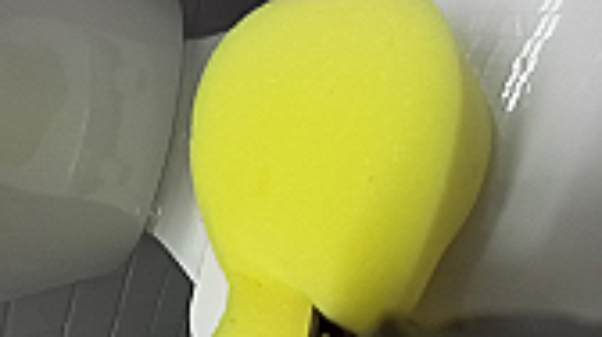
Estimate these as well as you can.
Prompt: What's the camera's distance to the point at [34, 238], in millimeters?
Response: Around 273 millimeters

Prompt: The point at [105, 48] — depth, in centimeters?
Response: Around 27.0 centimeters

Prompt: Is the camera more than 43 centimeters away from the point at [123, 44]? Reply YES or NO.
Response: NO

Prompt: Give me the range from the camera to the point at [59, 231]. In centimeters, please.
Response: Around 28.5 centimeters

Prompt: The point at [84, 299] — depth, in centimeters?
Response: Around 53.1 centimeters

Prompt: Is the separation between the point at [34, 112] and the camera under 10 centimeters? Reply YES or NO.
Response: NO

